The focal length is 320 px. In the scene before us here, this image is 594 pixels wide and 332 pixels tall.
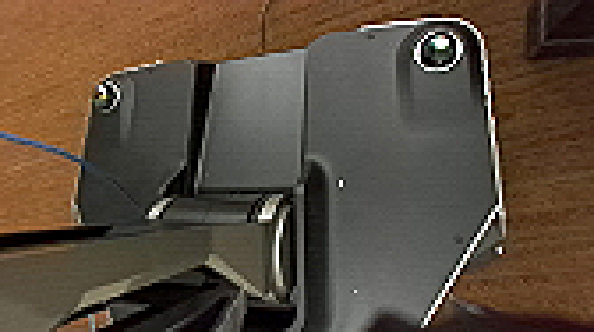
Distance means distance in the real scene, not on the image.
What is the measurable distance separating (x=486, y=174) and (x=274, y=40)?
0.575 meters

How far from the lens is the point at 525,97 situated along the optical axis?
59.4 centimetres

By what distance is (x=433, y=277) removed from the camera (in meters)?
0.389

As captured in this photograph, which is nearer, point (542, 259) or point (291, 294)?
point (291, 294)

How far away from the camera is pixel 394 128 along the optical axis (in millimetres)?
410

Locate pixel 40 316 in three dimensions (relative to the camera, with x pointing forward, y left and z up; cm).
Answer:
(14.7, 11.8, -7.0)

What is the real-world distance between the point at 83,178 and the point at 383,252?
0.520m

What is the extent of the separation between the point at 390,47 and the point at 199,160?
329 millimetres

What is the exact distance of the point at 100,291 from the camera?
0.549 feet

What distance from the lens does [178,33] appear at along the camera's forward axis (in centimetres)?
86.1

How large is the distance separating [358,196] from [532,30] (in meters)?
0.469

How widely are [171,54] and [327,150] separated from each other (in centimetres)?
62.4

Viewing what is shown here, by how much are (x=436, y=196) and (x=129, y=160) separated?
47.7 centimetres

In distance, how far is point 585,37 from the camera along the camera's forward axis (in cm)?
50.5

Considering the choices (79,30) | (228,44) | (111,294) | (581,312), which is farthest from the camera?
(79,30)

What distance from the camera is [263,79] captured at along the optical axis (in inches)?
20.14

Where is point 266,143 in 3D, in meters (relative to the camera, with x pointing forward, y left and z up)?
(0.488, 0.045, 0.035)

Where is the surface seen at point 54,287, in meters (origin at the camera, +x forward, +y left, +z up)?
(0.153, 0.116, -0.059)

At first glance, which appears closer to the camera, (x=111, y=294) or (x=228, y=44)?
(x=111, y=294)

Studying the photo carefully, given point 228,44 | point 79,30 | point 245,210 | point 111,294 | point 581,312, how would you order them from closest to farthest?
point 111,294, point 245,210, point 581,312, point 228,44, point 79,30

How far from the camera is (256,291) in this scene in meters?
0.310

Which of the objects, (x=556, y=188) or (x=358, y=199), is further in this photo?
(x=556, y=188)

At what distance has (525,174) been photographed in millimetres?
579
